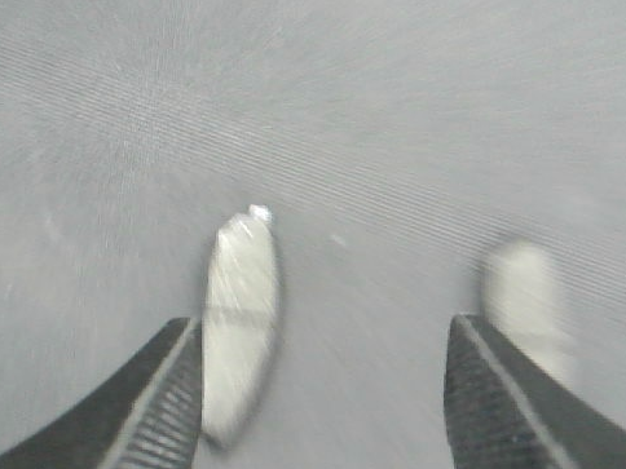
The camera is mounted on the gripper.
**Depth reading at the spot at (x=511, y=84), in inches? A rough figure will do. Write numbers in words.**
Fourteen inches

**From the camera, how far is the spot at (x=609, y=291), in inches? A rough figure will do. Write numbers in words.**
Thirteen inches

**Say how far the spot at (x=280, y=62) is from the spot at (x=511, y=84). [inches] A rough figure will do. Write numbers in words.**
Five inches

